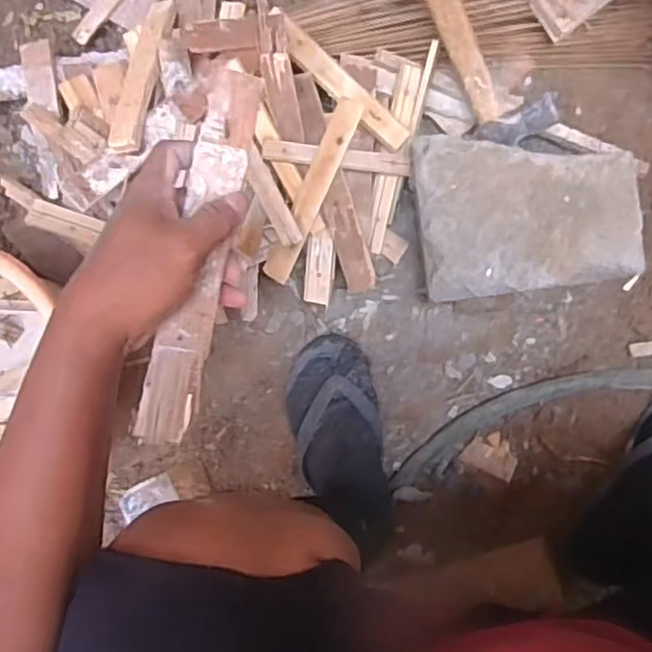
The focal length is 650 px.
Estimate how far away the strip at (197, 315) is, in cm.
41.5
